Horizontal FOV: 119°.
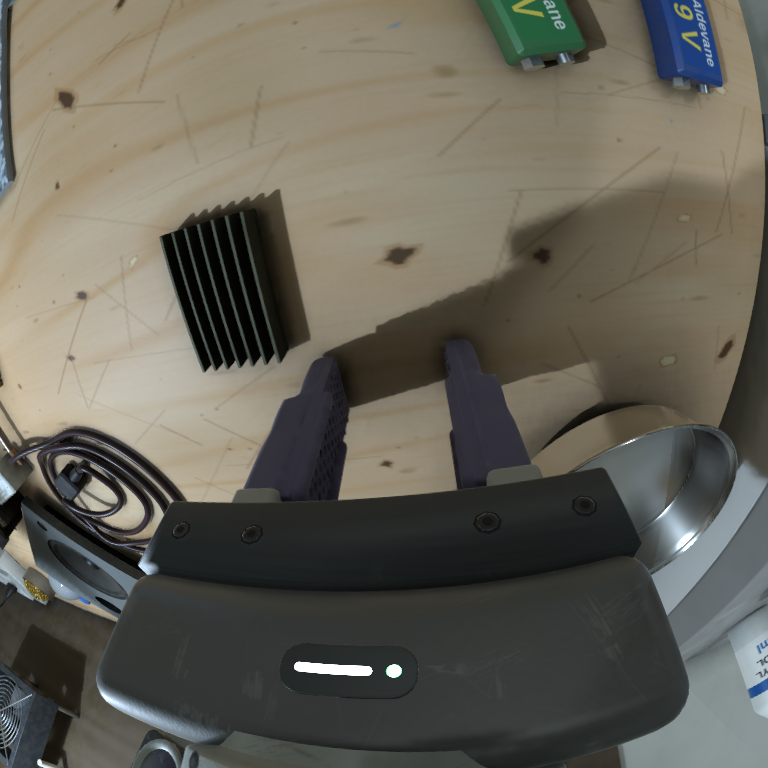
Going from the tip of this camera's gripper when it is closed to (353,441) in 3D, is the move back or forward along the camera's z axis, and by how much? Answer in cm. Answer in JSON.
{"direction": "forward", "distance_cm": 2.2}

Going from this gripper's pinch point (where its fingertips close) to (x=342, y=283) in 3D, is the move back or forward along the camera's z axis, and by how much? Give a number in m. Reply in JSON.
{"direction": "back", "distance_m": 0.018}

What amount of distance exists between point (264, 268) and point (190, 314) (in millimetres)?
38

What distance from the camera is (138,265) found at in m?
0.132

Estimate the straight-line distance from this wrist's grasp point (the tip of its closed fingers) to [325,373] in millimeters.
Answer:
31

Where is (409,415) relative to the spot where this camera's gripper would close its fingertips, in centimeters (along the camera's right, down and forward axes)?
(0.7, 1.7, 1.2)

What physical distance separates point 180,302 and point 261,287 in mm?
36

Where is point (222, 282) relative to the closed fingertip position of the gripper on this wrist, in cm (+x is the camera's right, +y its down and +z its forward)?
(-6.7, -3.7, -2.4)

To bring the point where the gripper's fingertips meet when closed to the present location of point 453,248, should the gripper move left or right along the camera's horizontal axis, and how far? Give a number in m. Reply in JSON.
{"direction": "right", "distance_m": 0.021}

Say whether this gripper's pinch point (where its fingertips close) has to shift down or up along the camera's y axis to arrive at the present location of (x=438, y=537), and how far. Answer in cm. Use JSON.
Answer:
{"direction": "down", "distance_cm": 2.8}

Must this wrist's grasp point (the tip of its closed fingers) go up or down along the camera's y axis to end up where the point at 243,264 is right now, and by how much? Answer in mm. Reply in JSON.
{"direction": "up", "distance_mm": 41}

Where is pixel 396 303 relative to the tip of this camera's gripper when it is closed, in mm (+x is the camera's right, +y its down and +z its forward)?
(0, -28, -15)

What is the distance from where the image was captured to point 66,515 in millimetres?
252

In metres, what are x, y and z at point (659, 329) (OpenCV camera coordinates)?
(0.127, -0.025, 0.136)

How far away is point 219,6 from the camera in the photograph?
7.5 cm

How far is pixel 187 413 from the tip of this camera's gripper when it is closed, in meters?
0.109

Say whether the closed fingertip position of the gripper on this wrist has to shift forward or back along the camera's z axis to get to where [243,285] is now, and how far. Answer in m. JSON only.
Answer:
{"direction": "back", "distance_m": 0.029}

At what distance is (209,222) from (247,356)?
0.058 meters

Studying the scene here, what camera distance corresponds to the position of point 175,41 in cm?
8.2

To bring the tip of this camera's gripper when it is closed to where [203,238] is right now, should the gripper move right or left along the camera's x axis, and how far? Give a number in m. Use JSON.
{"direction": "left", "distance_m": 0.069}
